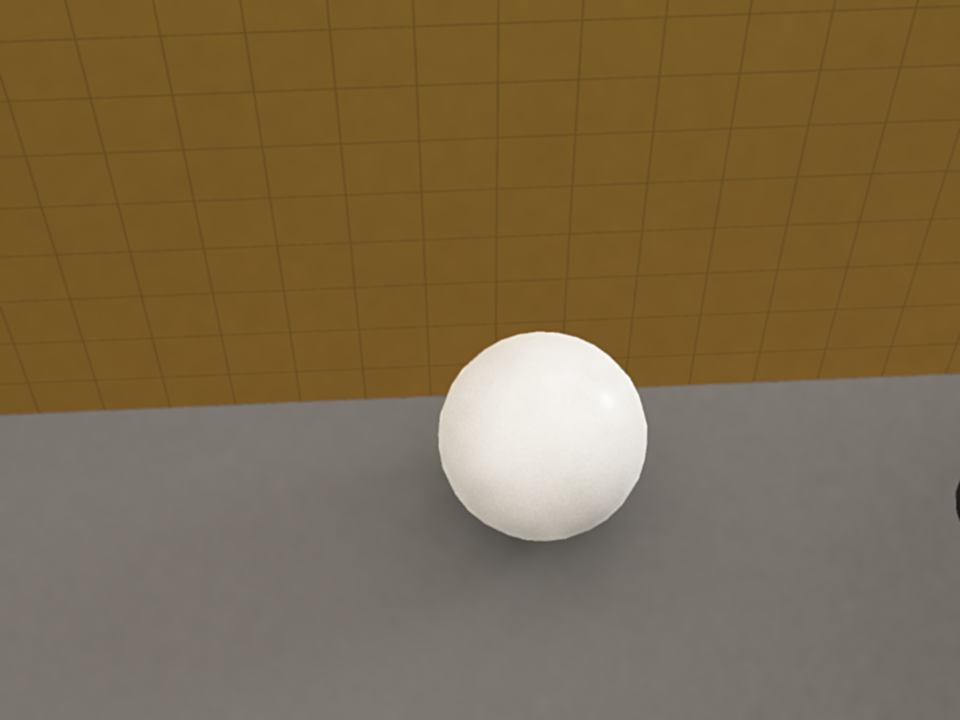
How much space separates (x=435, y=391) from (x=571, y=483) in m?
0.703

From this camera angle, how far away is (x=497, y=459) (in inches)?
19.85

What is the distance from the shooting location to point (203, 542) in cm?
54.6

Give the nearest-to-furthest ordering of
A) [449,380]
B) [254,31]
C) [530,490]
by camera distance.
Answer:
[530,490] < [254,31] < [449,380]

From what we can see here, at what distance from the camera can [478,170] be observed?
102.4cm

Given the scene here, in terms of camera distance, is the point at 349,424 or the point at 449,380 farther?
the point at 449,380

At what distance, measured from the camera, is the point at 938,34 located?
954 millimetres

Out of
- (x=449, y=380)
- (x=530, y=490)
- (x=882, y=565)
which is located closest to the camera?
(x=530, y=490)

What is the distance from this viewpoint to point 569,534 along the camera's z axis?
1.710 feet

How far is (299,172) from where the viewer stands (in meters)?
1.018

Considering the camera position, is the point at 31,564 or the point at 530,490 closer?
the point at 530,490

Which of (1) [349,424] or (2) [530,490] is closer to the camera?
(2) [530,490]

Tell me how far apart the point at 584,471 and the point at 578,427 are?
0.013m

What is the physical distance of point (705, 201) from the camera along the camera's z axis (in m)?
1.057

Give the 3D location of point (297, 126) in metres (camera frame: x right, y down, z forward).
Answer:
(-0.100, -0.128, 0.987)

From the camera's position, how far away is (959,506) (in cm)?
42.6

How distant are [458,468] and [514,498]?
20 millimetres

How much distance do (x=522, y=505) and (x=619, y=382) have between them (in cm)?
4.6

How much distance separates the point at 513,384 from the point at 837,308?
2.236ft

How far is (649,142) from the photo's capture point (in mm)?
1012

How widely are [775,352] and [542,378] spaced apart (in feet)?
2.310

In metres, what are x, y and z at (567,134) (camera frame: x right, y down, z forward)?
(0.049, -0.126, 1.003)

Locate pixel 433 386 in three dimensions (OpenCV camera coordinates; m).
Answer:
(-0.031, 0.018, 1.199)
